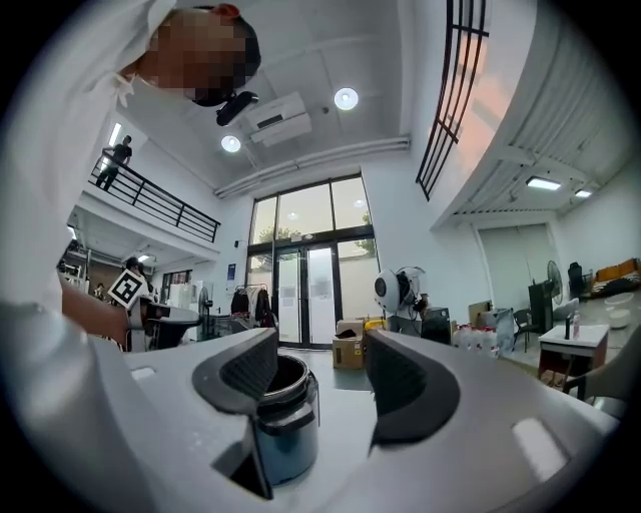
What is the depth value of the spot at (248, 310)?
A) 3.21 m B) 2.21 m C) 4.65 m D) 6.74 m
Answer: A)
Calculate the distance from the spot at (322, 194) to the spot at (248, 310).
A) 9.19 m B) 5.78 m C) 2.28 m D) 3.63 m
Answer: D)
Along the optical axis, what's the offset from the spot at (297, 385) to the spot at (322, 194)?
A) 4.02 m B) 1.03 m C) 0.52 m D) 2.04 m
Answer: A)
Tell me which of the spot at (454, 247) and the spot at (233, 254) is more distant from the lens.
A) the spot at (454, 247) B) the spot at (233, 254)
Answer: B)
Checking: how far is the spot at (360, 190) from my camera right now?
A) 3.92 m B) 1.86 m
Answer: A)
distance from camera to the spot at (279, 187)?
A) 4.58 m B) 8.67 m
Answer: A)
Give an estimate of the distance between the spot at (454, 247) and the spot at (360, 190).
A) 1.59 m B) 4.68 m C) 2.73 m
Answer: C)
